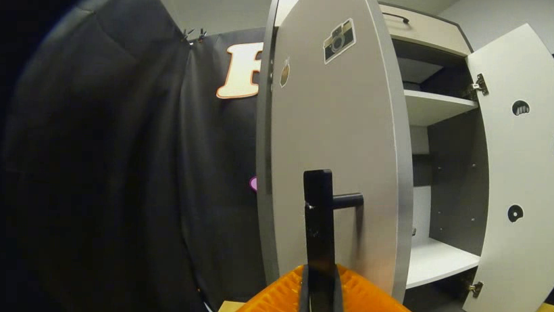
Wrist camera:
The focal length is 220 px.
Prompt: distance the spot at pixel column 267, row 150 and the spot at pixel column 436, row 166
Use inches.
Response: 22.0 inches.

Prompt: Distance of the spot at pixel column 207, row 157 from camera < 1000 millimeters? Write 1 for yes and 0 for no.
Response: 1

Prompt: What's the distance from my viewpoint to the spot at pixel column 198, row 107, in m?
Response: 0.800 meters.

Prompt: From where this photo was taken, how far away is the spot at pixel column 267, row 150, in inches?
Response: 12.7 inches.

